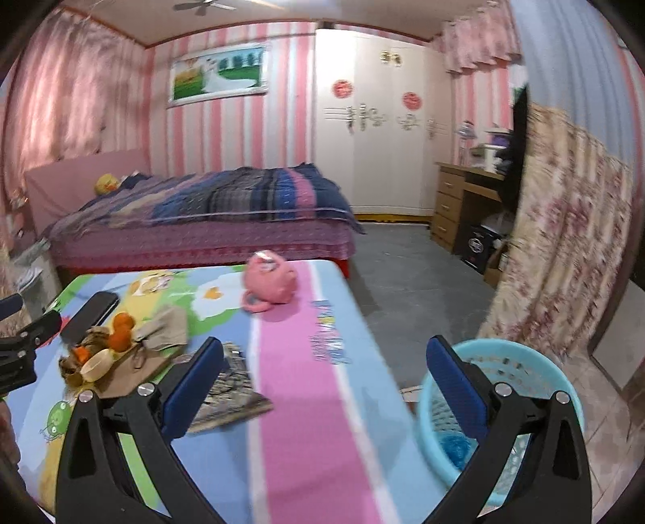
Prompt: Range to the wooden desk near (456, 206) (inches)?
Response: Roughly 69.2 inches from the viewpoint.

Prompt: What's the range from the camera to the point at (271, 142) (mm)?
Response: Its depth is about 2685 millimeters.

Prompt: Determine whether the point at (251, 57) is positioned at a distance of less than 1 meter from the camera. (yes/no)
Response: no

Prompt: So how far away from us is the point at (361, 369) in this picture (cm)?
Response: The camera is 28.4 centimeters from the point at (361, 369).

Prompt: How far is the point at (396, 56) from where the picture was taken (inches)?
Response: It's roughly 73.0 inches from the lens.

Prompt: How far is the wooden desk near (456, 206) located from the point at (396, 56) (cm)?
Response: That's roughly 176.4 centimeters.

